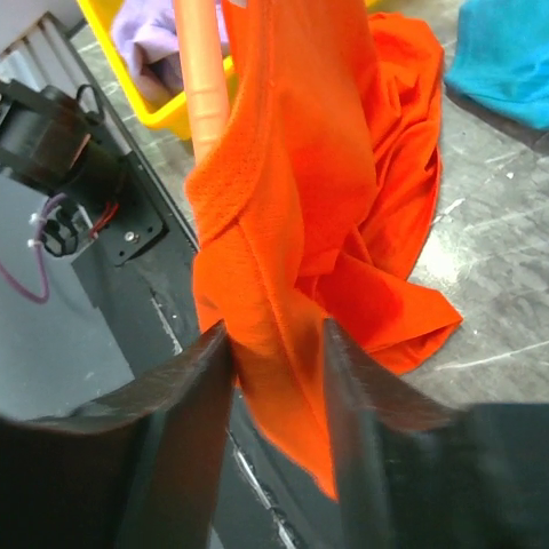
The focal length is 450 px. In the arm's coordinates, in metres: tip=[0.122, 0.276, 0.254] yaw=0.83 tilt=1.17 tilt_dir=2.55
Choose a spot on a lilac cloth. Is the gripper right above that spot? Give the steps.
Lilac cloth: at (143, 25)
Where the gripper would land: (277, 327)
Offset right in the image ≈ -0.201 m
Offset up in the image ≈ 0.323 m
Image right, in the arm's axes = (cos(yaw), sin(yaw)) = (cos(0.83), sin(0.83)) = (0.675, 0.738)
Image up, in the arm's axes = (-sin(yaw), cos(yaw)) = (-0.738, 0.675)
Move = offset right × image right + offset up × image up = -0.201 × (0.675, 0.738) + 0.323 × (-0.738, 0.675) = (-0.374, 0.070) m
New position = tip + move = (0.122, 0.276) + (-0.374, 0.070) = (-0.252, 0.346) m
Distance to move = √((-0.374)² + 0.070²) = 0.380 m
Lined up (within 0.02 m)? 0.380 ≥ 0.02, so no
